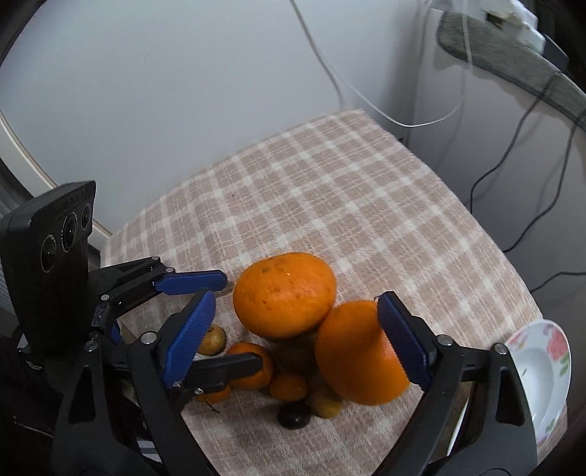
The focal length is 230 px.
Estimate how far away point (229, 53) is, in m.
0.188
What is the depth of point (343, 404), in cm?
13.2
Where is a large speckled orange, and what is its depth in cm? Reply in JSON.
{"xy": [284, 294], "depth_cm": 12.3}
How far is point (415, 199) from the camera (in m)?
0.213
